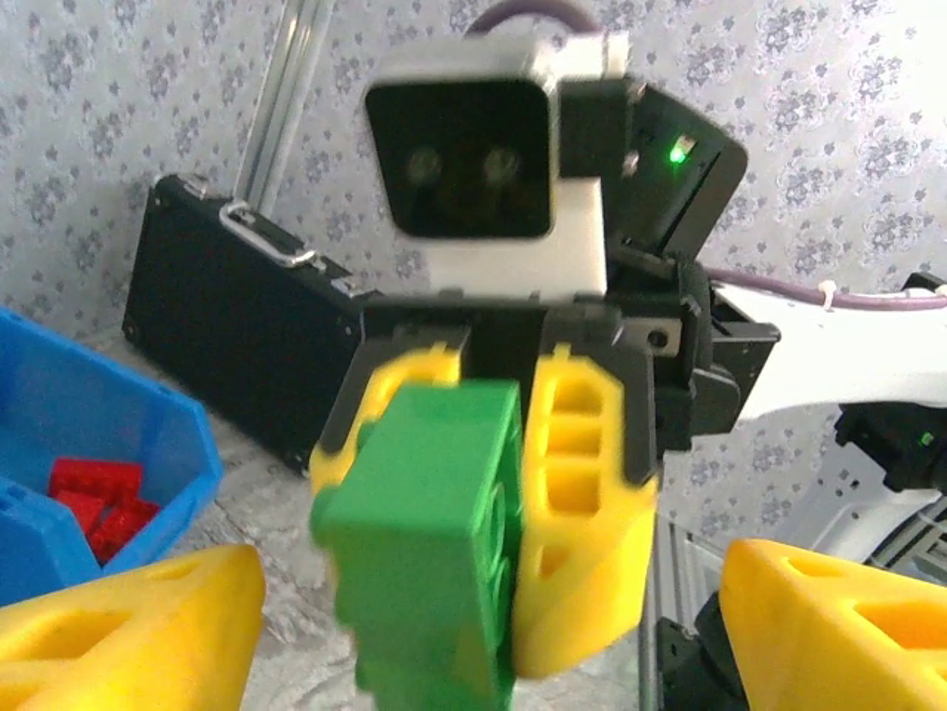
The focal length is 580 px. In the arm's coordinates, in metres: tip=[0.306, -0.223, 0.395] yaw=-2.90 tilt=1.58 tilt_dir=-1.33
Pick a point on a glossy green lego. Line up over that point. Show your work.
Glossy green lego: pixel (422, 556)
Spot straight below the gripper: (488, 575)
Gap right in the image ≈ -0.015 m
Gap up in the image ≈ -0.018 m (measured parallel to the ground, though from here the point appears above the landing spot)
Image right, in the arm's axes = (cos(yaw), sin(yaw)) = (cos(-2.90), sin(-2.90)) = (-0.971, -0.239)
Image up, in the arm's axes = (-sin(yaw), cos(yaw)) = (0.239, -0.971)
Move = gap right * image right + gap up * image up = -0.015 * (-0.971, -0.239) + (-0.018) * (0.239, -0.971) = (0.010, 0.021) m
Goal = tip + move = (0.306, -0.223) + (0.010, 0.021) = (0.316, -0.202) m
Distance to move = sqrt(0.010^2 + 0.021^2) = 0.023 m
Already lined up (within 0.02 m)? 0.023 >= 0.02, so no
